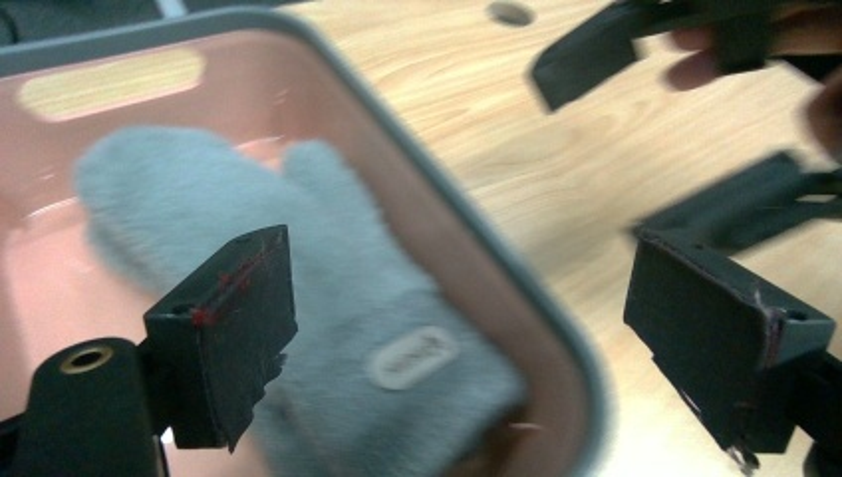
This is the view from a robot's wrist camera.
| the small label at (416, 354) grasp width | 17 millimetres. |
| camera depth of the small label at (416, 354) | 160 millimetres. |
